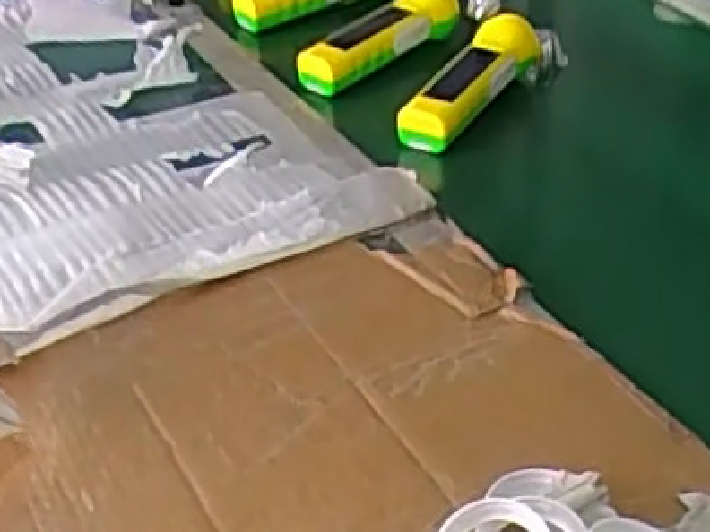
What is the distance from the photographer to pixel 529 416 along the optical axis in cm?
56.1

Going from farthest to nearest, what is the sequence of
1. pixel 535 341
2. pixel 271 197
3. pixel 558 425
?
pixel 271 197, pixel 535 341, pixel 558 425

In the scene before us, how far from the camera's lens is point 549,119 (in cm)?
90.3

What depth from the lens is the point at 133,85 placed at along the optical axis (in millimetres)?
778

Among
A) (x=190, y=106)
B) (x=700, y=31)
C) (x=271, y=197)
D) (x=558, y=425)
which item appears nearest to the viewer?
(x=558, y=425)

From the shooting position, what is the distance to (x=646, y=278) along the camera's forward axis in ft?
2.862

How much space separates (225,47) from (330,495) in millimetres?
402

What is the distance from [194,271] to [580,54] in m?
0.427

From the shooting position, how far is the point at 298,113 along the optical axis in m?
0.794

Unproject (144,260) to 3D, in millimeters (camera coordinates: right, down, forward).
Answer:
(-123, -2, 656)

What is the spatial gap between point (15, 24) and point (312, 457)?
1.435 ft

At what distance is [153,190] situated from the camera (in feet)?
2.345

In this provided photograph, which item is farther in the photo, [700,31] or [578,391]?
[700,31]

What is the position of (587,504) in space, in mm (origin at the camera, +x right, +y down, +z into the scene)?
(107, 110, 498)

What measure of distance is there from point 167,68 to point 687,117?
15.72 inches

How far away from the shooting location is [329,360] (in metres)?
0.600

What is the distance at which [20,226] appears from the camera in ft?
2.200

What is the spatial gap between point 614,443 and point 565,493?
52mm

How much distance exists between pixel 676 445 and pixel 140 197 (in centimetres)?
36.3

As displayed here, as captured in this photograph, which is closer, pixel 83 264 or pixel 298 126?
pixel 83 264

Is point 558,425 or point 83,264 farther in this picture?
point 83,264

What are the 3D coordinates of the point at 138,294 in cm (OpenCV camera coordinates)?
(-12.2, 1.7, 63.0)

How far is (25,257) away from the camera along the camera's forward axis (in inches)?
25.71
